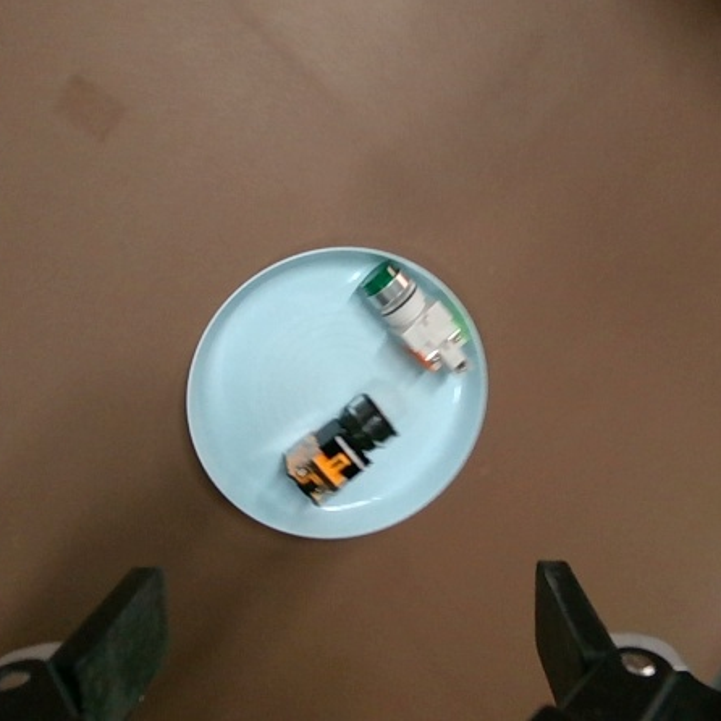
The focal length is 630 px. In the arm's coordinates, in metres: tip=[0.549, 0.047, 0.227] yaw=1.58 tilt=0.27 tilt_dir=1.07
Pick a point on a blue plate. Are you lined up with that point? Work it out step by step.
Blue plate: pixel (254, 382)
Going straight down, the gripper lands at: (288, 364)
Gap right in the image ≈ -0.021 m
Gap up in the image ≈ -0.009 m
Image right, in the arm's axes = (cos(yaw), sin(yaw)) = (cos(1.58), sin(1.58)) = (-0.009, 1.000)
Image up, in the arm's axes = (-sin(yaw), cos(yaw)) = (-1.000, -0.009)
Move = gap right * image right + gap up * image up = -0.021 * (-0.009, 1.000) + (-0.009) * (-1.000, -0.009) = (0.009, -0.021) m
Goal = tip + move = (0.549, 0.047) + (0.009, -0.021) = (0.558, 0.026) m
Length of the move = sqrt(0.009^2 + (-0.021)^2) = 0.023 m
Lined up (within 0.02 m)? 0.023 >= 0.02, so no
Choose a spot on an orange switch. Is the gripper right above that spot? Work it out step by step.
Orange switch: pixel (338, 448)
Going straight down, the gripper lands at: (288, 364)
Gap right in the image ≈ 0.025 m
Gap up in the image ≈ -0.046 m
Image right, in the arm's axes = (cos(yaw), sin(yaw)) = (cos(1.58), sin(1.58)) = (-0.009, 1.000)
Image up, in the arm's axes = (-sin(yaw), cos(yaw)) = (-1.000, -0.009)
Move = gap right * image right + gap up * image up = 0.025 * (-0.009, 1.000) + (-0.046) * (-1.000, -0.009) = (0.046, 0.025) m
Goal = tip + move = (0.549, 0.047) + (0.046, 0.025) = (0.595, 0.072) m
Length of the move = sqrt(0.046^2 + 0.025^2) = 0.052 m
Lined up (within 0.02 m)? 0.052 >= 0.02, so no
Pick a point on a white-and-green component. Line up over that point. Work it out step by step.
White-and-green component: pixel (414, 316)
Going straight down, the gripper lands at: (288, 364)
Gap right in the image ≈ 0.074 m
Gap up in the image ≈ 0.029 m
Image right, in the arm's axes = (cos(yaw), sin(yaw)) = (cos(1.58), sin(1.58)) = (-0.009, 1.000)
Image up, in the arm's axes = (-sin(yaw), cos(yaw)) = (-1.000, -0.009)
Move = gap right * image right + gap up * image up = 0.074 * (-0.009, 1.000) + 0.029 * (-1.000, -0.009) = (-0.030, 0.074) m
Goal = tip + move = (0.549, 0.047) + (-0.030, 0.074) = (0.519, 0.121) m
Length of the move = sqrt((-0.030)^2 + 0.074^2) = 0.080 m
Lined up before moving (within 0.02 m)? 0.080 >= 0.02, so no
